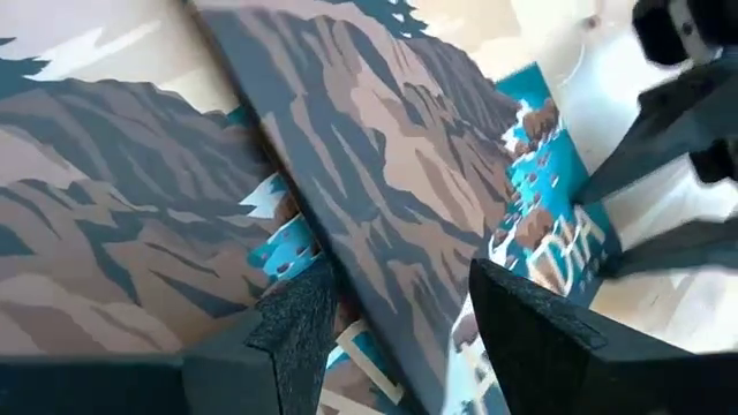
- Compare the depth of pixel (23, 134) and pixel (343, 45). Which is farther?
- Pixel (343, 45)
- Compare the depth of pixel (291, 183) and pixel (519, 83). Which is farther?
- Pixel (519, 83)
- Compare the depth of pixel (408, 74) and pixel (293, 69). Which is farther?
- Pixel (408, 74)
